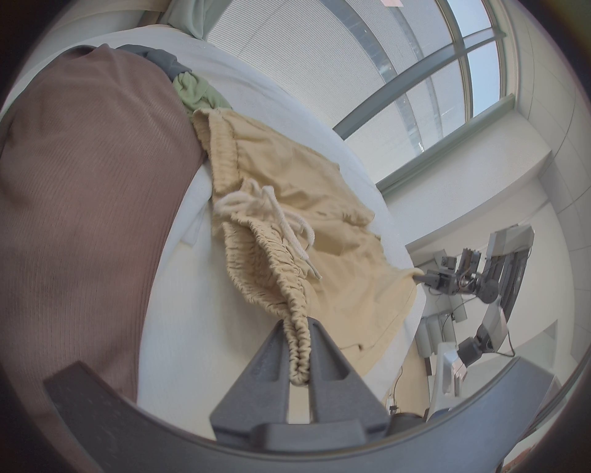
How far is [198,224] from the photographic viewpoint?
0.128 m

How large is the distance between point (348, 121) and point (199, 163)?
1.508 metres

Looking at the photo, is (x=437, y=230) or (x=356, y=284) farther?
(x=437, y=230)

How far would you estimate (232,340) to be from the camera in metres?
0.105

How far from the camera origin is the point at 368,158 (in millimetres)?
1560

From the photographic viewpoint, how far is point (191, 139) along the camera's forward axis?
13.5cm

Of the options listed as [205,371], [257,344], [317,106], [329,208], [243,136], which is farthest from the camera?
[317,106]

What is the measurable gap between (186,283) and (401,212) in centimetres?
224.0

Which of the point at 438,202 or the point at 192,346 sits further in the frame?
the point at 438,202

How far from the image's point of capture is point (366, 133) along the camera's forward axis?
127.3 cm

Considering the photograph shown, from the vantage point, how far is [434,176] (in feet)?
4.835

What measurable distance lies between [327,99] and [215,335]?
5.015 feet

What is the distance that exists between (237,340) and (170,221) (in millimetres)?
105

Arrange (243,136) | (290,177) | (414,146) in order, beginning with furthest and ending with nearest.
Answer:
(414,146) → (290,177) → (243,136)

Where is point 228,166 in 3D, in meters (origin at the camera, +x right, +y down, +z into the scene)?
(-0.070, -0.074, 0.151)

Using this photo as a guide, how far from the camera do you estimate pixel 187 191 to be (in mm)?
121

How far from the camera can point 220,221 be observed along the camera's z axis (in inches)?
5.03

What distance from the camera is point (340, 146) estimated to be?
915 mm

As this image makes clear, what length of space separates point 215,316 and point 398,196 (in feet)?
7.463

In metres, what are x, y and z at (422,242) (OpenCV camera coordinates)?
(1.719, 0.079, 1.799)

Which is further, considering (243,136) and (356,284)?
(356,284)

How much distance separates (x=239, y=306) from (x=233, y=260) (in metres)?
0.046

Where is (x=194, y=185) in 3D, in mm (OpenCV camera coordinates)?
(-94, -48, 129)
